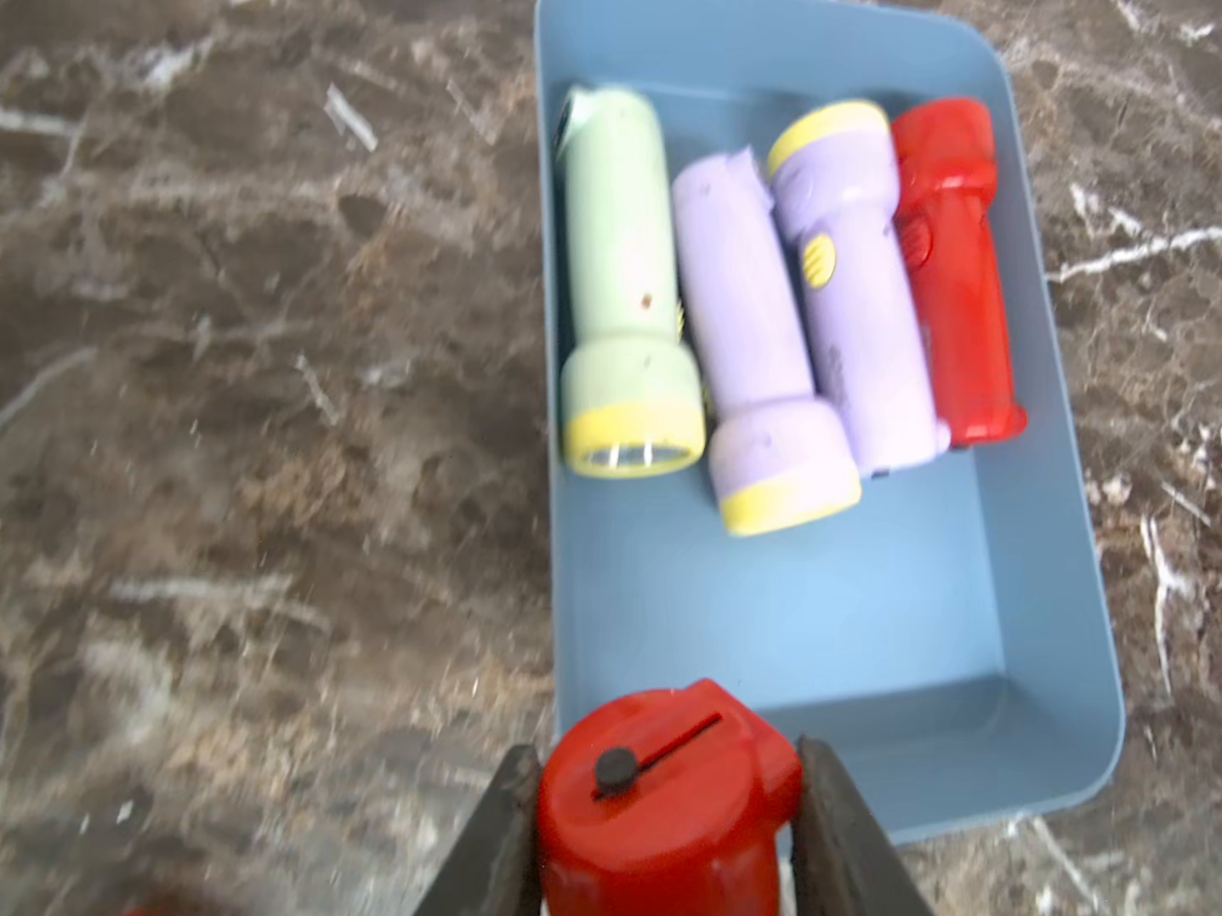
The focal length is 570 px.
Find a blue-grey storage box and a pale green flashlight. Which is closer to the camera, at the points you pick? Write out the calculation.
Blue-grey storage box: at (826, 606), depth ≈ 21.5 cm
Pale green flashlight: at (618, 298), depth ≈ 17.5 cm
Comparison: 17.5 < 21.5
Closer: pale green flashlight
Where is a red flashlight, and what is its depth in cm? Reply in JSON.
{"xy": [663, 836], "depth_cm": 7.1}
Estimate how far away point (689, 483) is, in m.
0.211
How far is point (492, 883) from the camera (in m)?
0.066
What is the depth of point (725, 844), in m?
0.071
